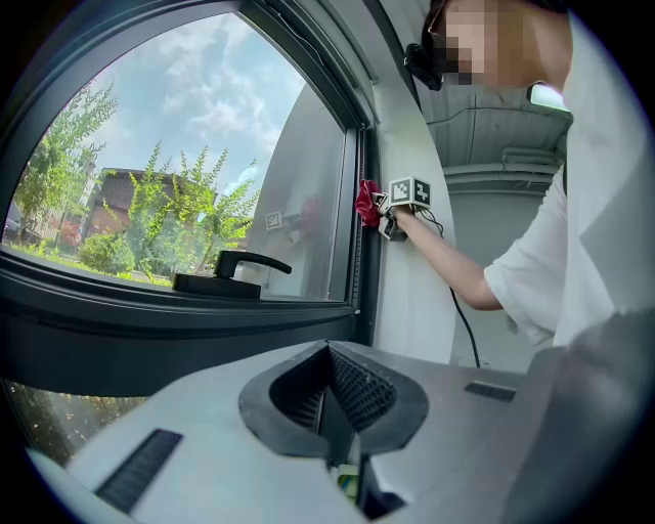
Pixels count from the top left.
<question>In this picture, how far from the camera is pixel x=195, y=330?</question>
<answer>11.6 cm</answer>
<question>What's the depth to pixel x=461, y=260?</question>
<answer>26.8 cm</answer>
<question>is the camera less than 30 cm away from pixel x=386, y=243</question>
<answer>Nope</answer>
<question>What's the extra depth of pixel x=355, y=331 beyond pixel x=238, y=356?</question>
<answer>28.0 cm</answer>
